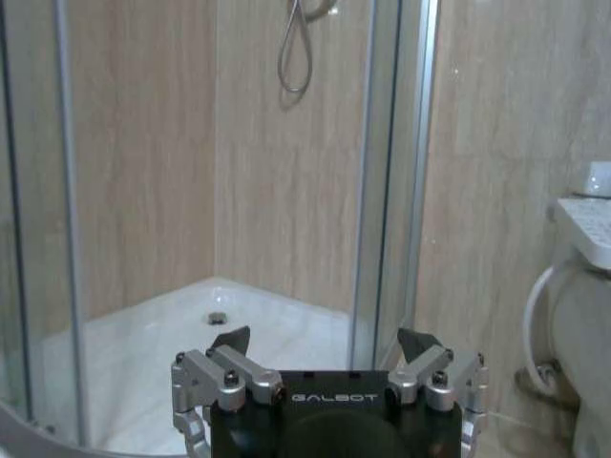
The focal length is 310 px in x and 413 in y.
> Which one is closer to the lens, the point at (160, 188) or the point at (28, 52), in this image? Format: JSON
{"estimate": "point at (28, 52)"}
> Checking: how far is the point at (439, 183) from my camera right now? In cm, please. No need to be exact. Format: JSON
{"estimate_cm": 96}
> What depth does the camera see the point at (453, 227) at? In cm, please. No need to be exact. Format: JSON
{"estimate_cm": 95}
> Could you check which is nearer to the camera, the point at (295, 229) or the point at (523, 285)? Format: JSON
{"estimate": "point at (523, 285)"}
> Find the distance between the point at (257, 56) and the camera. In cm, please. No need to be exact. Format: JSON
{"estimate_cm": 121}
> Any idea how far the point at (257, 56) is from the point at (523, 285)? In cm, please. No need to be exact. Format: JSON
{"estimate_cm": 108}
